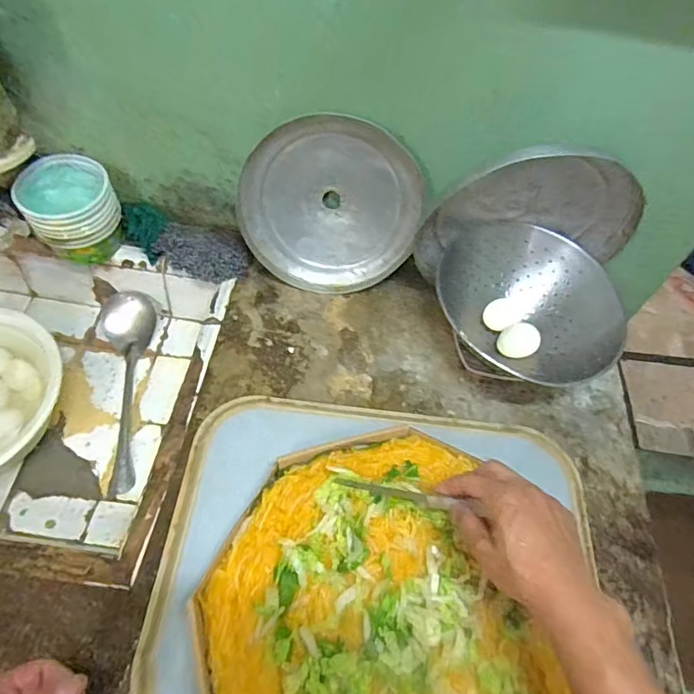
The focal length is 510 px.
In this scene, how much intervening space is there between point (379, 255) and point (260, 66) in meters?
0.278

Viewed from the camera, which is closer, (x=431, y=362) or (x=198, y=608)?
(x=198, y=608)

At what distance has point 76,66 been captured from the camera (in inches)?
22.43

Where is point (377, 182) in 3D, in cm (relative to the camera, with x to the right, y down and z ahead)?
(4.0, -21.6, 67.1)

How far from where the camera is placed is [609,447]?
0.638m

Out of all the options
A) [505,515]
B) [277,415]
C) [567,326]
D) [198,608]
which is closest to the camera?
[505,515]

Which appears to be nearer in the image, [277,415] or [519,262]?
[277,415]

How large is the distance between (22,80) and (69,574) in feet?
1.813

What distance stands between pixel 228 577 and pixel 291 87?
0.529m

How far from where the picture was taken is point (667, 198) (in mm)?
674

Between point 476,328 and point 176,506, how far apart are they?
433 millimetres

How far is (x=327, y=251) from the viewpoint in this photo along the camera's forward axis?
2.401ft

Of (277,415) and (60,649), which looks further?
(277,415)

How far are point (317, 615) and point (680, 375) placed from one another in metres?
1.451

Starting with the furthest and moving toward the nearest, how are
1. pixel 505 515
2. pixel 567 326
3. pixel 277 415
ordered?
pixel 567 326
pixel 277 415
pixel 505 515

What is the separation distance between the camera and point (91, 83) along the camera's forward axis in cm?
58.9

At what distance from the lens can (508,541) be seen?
391 mm

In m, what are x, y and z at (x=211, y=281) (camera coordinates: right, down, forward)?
(-0.191, -0.093, 0.722)

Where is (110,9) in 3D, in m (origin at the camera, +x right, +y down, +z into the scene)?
(-0.246, -0.349, 0.530)

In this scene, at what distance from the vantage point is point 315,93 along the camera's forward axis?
597mm

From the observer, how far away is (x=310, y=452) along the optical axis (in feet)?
1.807

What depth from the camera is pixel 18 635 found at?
472mm

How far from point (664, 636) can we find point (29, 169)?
914 mm
